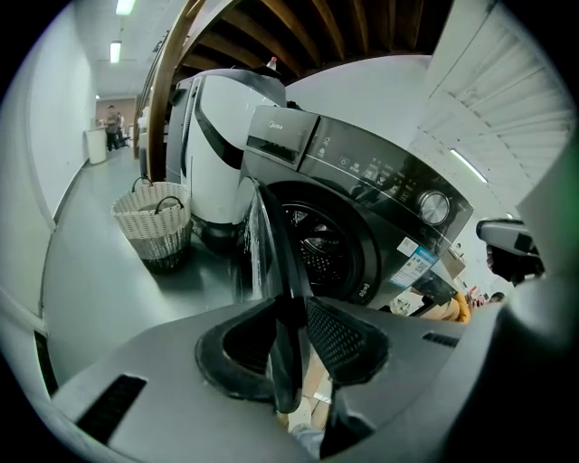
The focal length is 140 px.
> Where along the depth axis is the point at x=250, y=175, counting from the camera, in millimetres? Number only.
388
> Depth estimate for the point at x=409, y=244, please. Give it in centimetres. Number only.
23
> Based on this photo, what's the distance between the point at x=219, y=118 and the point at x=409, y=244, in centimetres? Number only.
82
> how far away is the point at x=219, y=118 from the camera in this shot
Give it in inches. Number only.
19
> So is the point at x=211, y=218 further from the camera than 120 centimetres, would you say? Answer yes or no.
no
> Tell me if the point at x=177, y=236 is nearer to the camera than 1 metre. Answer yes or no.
yes
